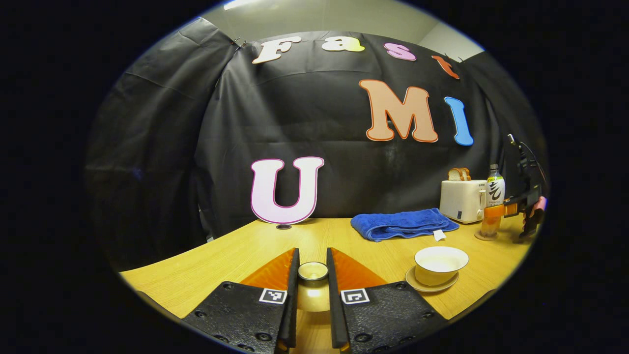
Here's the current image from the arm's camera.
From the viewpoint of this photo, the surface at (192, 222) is 484 mm away.
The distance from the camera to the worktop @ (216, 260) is 222 mm.
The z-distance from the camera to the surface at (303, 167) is 616 mm.
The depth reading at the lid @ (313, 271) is 109 mm.
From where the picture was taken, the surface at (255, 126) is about 617 mm away.
